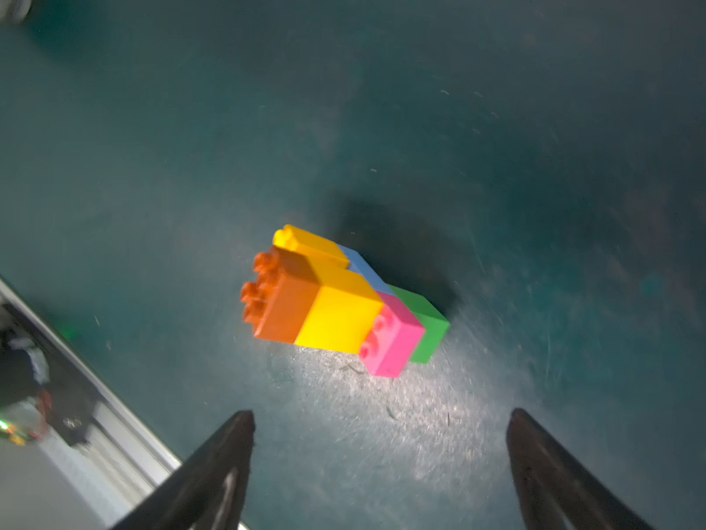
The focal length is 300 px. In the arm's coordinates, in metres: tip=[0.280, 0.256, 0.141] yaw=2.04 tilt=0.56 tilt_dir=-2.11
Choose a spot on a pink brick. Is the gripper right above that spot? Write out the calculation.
Pink brick: pixel (394, 339)
Where the gripper would land: (412, 361)
Gap right in the picture ≈ -0.008 m
Gap up in the picture ≈ 0.014 m
Picture right, in the arm's axes = (cos(yaw), sin(yaw)) = (cos(2.04), sin(2.04)) = (-0.452, 0.892)
Picture up, in the arm's axes = (-sin(yaw), cos(yaw)) = (-0.892, -0.452)
Move = gap right × picture right + gap up × picture up = -0.008 × (-0.452, 0.892) + 0.014 × (-0.892, -0.452) = (-0.009, -0.013) m
Target = tip + move = (0.280, 0.256) + (-0.009, -0.013) = (0.271, 0.243) m
Length of the move = √((-0.009)² + (-0.013)²) = 0.016 m
Lined up (within 0.02 m)? 0.016 < 0.02, so yes
